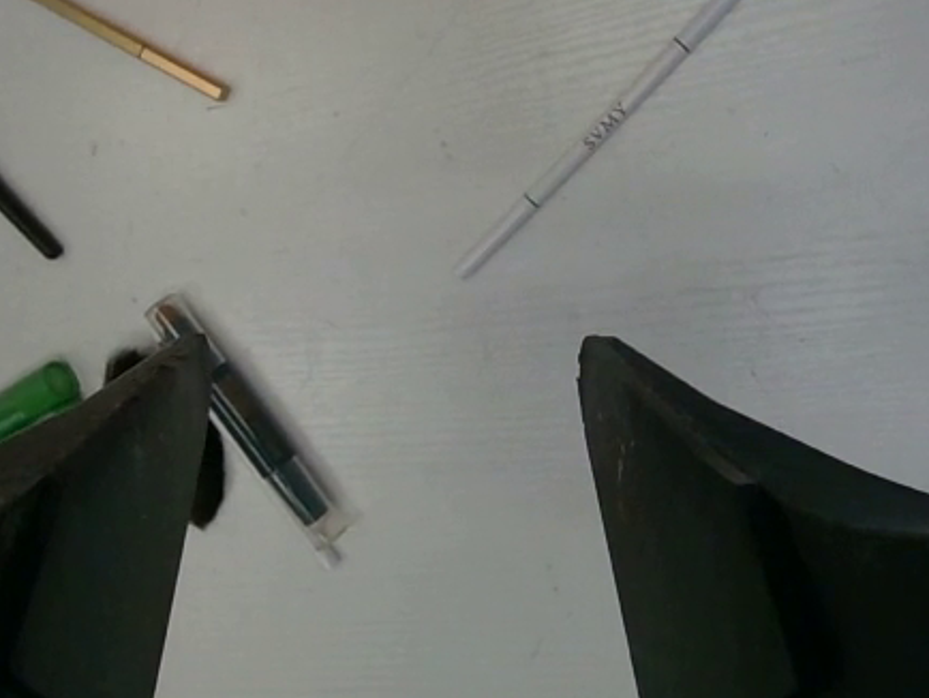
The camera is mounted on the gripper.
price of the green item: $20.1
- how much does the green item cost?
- the green item costs $20.1.
- To center the gripper on the white stick at pixel x=615, y=116, go left or right?
- Right.
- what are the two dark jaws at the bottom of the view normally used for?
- gripping and picking things up
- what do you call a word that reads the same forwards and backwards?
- a palindrome
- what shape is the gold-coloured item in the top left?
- a long, thin, straight stick
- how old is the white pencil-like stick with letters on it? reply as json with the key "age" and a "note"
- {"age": null, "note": "can't tell from the photo"}
